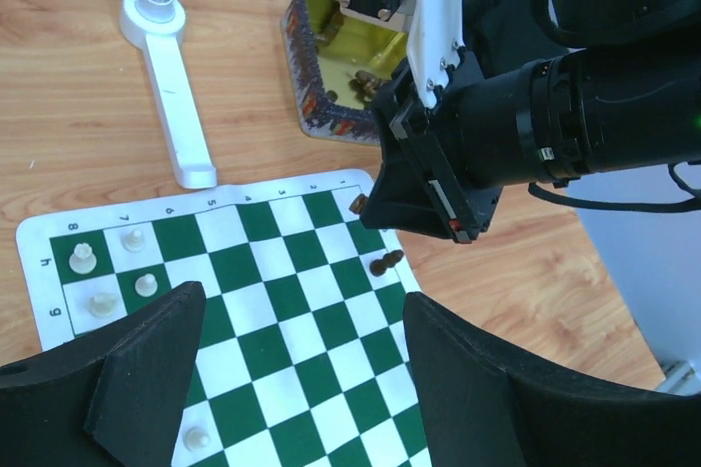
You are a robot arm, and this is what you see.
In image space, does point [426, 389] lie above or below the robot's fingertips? below
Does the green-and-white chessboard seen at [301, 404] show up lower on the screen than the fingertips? yes
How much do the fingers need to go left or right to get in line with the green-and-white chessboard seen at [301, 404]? 0.1in to the left
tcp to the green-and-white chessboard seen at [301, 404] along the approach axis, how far around 1.7in
